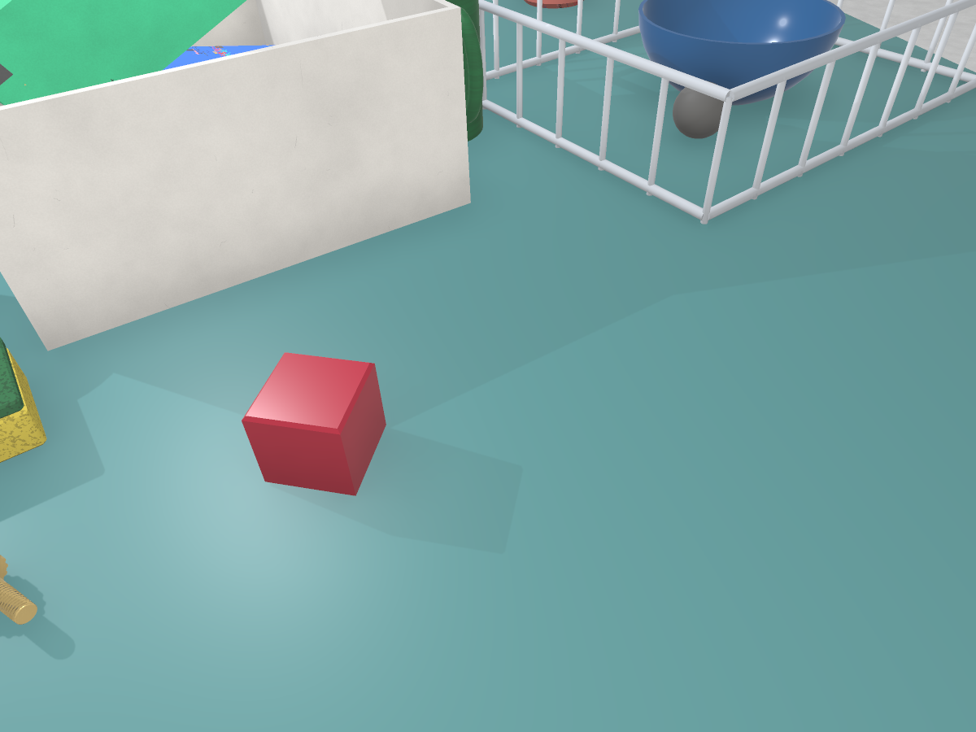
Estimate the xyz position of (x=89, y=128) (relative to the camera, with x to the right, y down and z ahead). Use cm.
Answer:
(-18.1, -10.8, 32.2)

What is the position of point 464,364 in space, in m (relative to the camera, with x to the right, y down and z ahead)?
(-0.012, -0.001, 0.351)

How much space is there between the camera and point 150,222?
14.22 inches

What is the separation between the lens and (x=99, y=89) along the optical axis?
0.316 meters

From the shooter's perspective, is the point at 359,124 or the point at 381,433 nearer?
the point at 381,433

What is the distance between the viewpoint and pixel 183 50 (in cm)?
39.4

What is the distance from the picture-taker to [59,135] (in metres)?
0.317

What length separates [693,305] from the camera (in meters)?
0.381

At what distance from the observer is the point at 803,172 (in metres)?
0.478

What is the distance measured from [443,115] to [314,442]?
235 millimetres

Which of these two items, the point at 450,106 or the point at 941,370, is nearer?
the point at 941,370

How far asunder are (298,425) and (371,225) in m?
0.199

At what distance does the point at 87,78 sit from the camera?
373mm

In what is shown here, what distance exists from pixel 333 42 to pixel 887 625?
0.354 m

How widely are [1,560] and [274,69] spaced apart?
249 millimetres

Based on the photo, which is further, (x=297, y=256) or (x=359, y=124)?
(x=297, y=256)

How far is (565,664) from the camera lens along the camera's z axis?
0.783 ft
